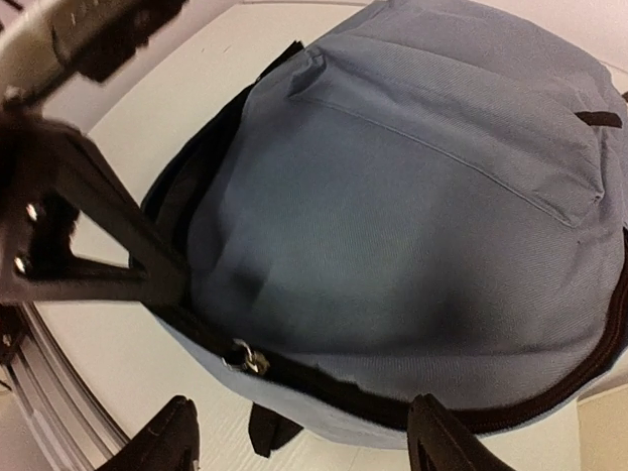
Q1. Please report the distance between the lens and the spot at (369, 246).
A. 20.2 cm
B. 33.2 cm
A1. A

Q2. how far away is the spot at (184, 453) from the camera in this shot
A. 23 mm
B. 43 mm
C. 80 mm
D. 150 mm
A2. C

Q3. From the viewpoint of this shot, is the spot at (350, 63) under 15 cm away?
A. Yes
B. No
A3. B

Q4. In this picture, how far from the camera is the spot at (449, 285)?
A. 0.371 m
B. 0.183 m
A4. B

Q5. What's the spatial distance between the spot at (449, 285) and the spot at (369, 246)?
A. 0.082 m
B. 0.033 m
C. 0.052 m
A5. C

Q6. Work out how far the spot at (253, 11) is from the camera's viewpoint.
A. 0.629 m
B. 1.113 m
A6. A

